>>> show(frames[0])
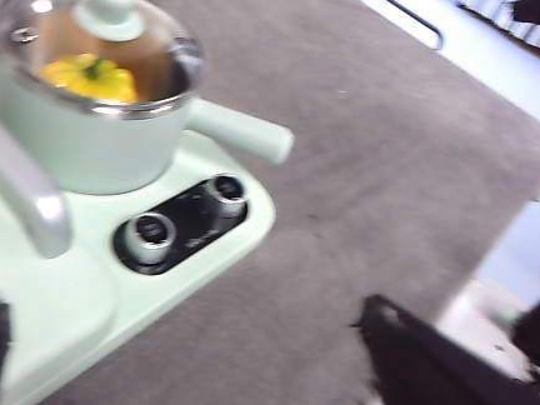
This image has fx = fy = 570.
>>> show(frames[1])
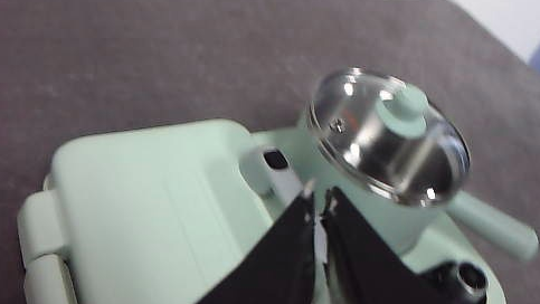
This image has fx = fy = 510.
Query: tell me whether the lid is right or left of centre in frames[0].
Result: Left.
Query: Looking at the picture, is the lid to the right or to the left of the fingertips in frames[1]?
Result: Right.
